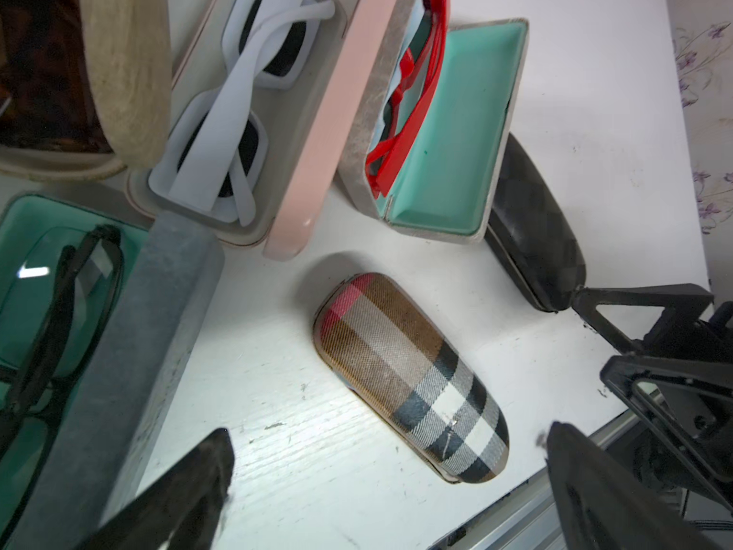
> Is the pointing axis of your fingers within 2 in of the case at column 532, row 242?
no
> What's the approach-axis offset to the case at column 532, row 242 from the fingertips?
16.8 cm
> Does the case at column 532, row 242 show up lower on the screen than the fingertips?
no
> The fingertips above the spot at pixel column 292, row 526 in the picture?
yes
